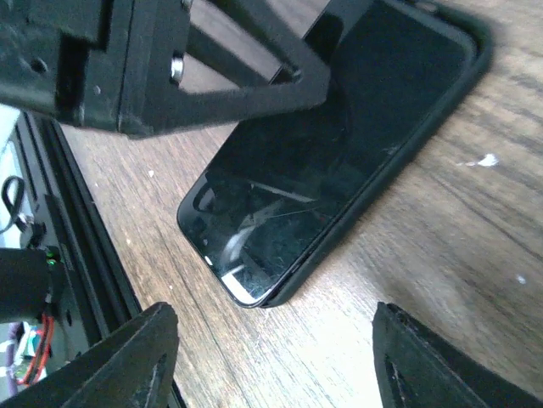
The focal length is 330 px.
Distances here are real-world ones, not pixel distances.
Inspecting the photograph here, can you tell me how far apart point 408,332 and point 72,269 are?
29.3 cm

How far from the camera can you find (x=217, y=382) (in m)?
0.18

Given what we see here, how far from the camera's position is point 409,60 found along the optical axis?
13.2cm

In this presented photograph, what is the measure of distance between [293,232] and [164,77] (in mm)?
83

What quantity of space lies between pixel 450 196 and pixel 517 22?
6.9cm

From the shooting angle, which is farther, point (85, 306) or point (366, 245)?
point (85, 306)

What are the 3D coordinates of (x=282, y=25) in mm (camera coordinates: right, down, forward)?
(5, -63, 116)

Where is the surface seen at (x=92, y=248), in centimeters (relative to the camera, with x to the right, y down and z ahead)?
(-15.3, 3.9, 28.4)

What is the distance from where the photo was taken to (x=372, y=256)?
141 millimetres

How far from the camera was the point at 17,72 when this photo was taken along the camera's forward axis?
0.08 m

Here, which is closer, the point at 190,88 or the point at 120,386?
the point at 120,386

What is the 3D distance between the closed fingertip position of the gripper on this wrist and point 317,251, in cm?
5.3

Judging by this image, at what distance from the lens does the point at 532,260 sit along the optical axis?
10.9 cm

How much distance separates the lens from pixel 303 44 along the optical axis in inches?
4.81

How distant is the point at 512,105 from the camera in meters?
0.12

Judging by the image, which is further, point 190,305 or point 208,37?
point 190,305

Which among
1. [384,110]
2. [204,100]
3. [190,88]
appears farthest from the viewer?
[190,88]

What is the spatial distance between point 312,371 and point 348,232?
0.07 m

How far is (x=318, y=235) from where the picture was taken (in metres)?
0.14

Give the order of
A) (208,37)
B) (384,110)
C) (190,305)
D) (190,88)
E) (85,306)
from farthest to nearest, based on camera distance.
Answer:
(85,306) → (190,88) → (190,305) → (208,37) → (384,110)

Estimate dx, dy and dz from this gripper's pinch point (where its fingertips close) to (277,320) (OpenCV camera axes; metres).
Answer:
(0.002, 0.023, 0.068)

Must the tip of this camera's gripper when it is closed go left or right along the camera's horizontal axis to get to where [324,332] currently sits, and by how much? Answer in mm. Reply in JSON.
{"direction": "right", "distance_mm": 23}

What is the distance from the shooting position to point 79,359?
0.06m

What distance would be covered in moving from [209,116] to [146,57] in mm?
25

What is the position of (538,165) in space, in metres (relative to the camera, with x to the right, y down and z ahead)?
(0.092, -0.013, 0.112)

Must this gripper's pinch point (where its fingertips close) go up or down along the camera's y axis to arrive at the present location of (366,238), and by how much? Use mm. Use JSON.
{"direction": "up", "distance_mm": 19}

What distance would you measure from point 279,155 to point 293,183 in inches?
0.66
